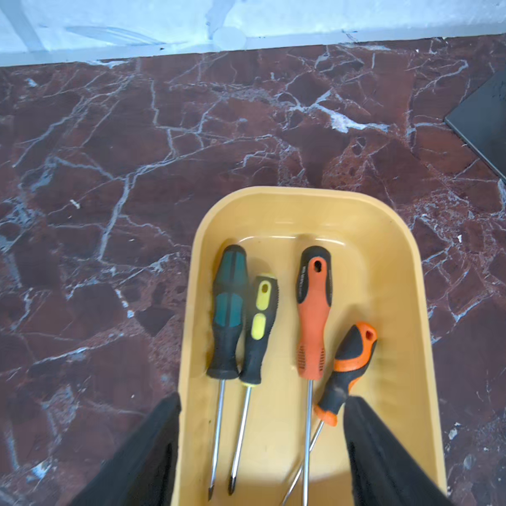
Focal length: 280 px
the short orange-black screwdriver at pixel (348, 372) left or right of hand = right
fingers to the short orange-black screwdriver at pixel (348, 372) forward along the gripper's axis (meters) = 0.097
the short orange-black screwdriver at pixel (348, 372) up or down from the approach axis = down
